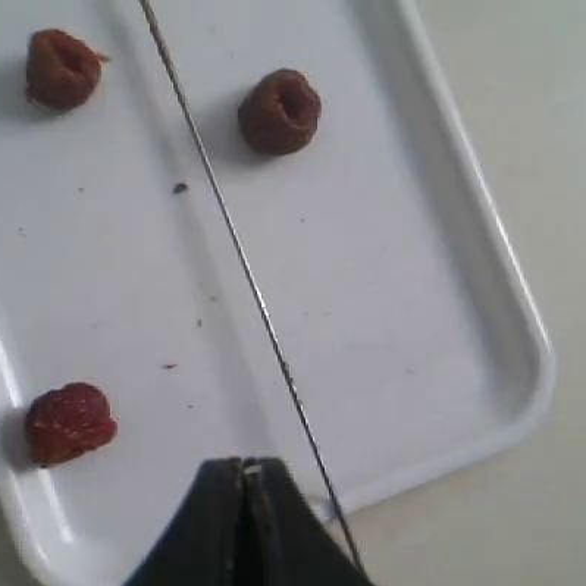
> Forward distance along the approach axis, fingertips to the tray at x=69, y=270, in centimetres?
About 14.2 cm
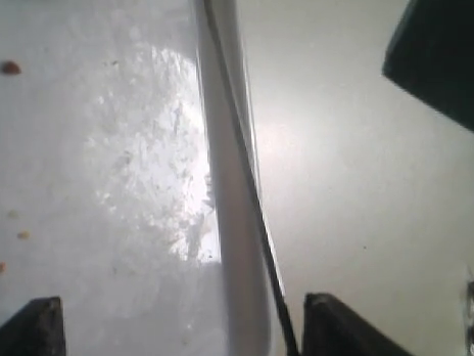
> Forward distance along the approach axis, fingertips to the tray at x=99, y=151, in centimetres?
About 4.1 cm
